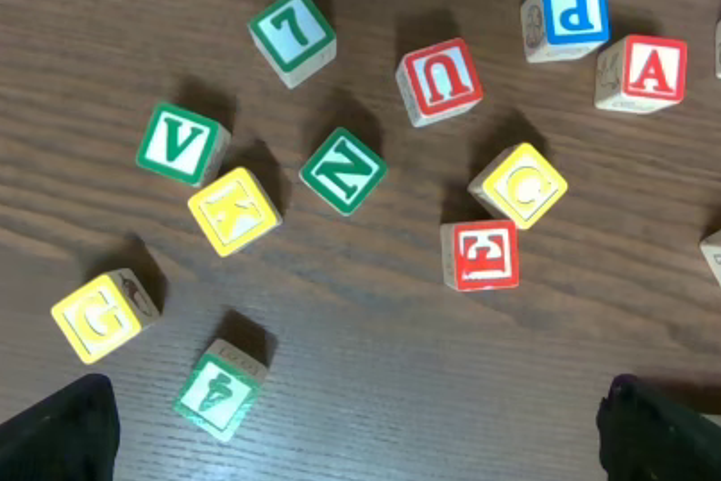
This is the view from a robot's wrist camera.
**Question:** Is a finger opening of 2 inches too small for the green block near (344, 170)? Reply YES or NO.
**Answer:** NO.

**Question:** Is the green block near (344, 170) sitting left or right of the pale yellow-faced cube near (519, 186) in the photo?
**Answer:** Left.

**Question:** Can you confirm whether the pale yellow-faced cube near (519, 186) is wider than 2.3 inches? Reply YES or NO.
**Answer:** NO.

